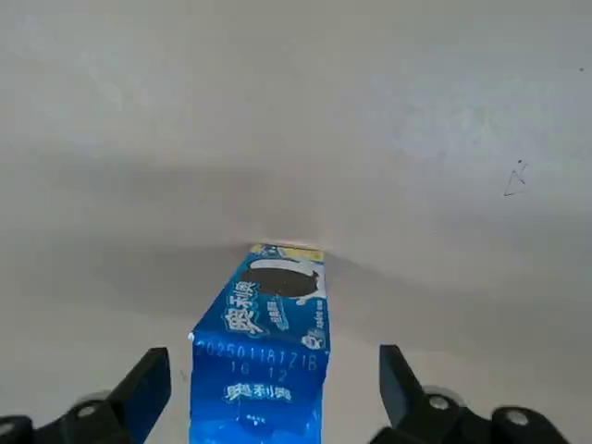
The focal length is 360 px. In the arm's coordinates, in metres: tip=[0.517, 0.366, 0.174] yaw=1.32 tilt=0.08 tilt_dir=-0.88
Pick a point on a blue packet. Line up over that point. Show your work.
Blue packet: at (263, 351)
Spot straight below the gripper: (278, 345)
Error right in the image ~ -0.006 m
Error up in the image ~ 0.000 m
Image right, in the arm's axes = (cos(yaw), sin(yaw)) = (cos(1.32), sin(1.32)) = (0.248, 0.969)
Image up, in the arm's axes = (-sin(yaw), cos(yaw)) = (-0.969, 0.248)
Move = error right * image right + error up * image up = -0.006 * (0.248, 0.969) + 0.000 * (-0.969, 0.248) = (-0.001, -0.006) m
Goal = tip + move = (0.517, 0.366) + (-0.001, -0.006) = (0.516, 0.360) m
Distance to move = sqrt((-0.001)**2 + (-0.006)**2) = 0.006 m
Lined up before moving (within 0.02 m)? 0.006 < 0.02, so yes
